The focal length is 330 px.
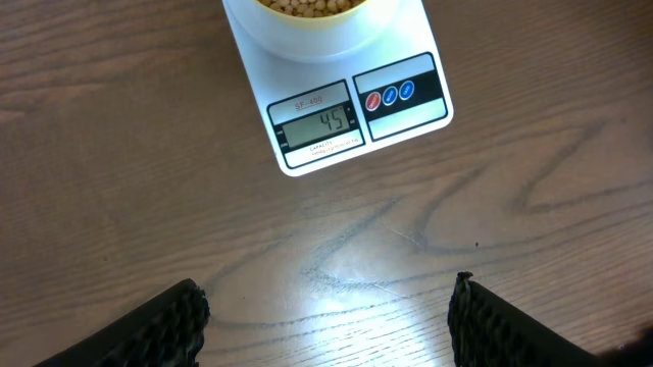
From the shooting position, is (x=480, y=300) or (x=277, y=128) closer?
(x=480, y=300)

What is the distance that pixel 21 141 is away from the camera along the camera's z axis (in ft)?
0.939

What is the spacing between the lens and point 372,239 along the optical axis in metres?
0.291

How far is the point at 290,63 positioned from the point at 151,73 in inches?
4.94

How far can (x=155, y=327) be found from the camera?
0.074m

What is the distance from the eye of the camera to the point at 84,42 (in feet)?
0.933

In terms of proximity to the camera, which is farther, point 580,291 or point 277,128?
point 580,291

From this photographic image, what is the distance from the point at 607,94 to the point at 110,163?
0.441 m

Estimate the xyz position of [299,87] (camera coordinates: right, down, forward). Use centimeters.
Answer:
(-2.4, -7.8, 26.5)

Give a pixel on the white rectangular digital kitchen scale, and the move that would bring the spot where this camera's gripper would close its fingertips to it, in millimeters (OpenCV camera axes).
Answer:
[403,126], offset (61, -81, 177)

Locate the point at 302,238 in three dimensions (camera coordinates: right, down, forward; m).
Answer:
(-0.024, 0.047, 0.291)

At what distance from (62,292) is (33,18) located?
0.786 ft

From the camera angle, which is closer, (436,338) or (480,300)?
(480,300)

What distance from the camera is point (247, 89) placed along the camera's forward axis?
0.940 ft

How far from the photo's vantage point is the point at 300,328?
0.293 meters

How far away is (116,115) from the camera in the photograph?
28.6cm

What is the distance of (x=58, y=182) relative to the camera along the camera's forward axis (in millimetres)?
288

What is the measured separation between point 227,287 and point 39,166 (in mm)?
196
